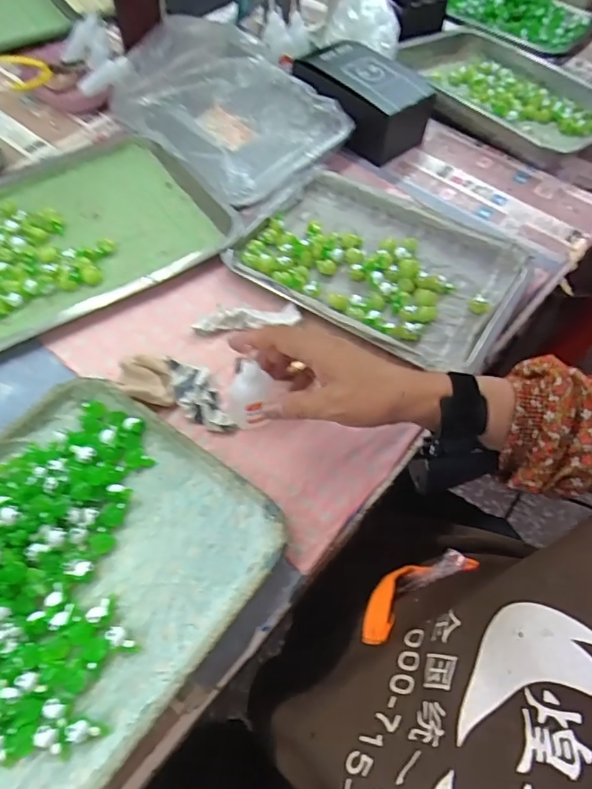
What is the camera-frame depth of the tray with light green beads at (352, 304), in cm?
58.8
